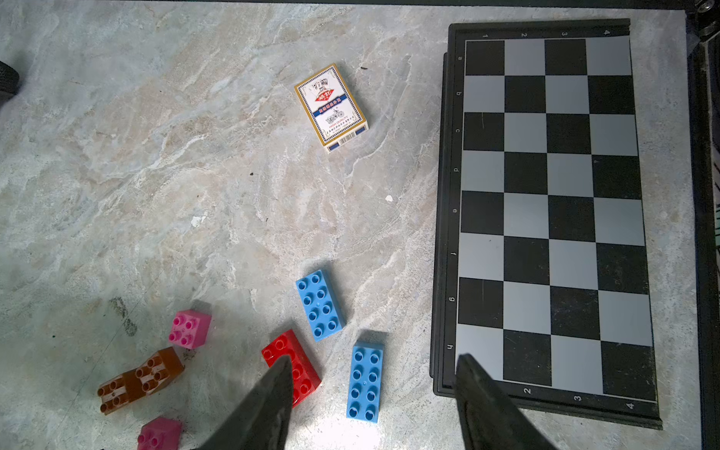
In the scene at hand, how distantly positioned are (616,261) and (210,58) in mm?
518

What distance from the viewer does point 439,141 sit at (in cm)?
28.6

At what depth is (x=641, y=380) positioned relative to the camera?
7.97 inches

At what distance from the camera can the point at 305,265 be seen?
0.999ft

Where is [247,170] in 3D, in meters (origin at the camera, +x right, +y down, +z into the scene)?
(-0.142, -0.064, 0.332)

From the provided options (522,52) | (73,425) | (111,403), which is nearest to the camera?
(522,52)

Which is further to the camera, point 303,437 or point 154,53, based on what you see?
point 154,53

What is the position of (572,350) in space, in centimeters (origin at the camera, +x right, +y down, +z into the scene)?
(18.2, 10.0, 21.6)

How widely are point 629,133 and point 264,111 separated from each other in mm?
398

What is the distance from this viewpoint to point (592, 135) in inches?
9.36

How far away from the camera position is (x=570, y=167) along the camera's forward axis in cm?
23.7

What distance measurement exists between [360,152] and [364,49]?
13.0cm

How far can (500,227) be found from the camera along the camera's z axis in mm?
240

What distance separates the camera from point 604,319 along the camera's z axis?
0.214 metres

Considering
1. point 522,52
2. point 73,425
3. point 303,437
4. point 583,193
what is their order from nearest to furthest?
point 583,193 < point 522,52 < point 303,437 < point 73,425

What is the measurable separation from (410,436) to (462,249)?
0.187 meters

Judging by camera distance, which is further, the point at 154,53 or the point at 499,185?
the point at 154,53

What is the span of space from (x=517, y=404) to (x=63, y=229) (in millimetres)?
567

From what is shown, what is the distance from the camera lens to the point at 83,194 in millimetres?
367

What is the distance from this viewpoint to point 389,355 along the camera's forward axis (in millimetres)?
277

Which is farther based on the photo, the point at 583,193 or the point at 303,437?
the point at 303,437

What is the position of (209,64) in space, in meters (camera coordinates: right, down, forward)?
(-0.208, -0.207, 0.363)

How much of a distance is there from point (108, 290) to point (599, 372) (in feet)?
1.761
